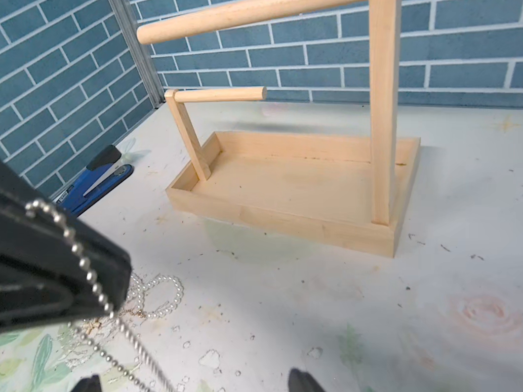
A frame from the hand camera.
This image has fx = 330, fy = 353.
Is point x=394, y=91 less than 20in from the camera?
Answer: Yes.
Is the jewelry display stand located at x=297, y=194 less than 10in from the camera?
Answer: No.
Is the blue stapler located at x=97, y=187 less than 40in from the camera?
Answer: Yes.
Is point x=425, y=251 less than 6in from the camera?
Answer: No.
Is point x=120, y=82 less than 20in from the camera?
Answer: No.
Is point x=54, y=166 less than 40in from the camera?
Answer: Yes.
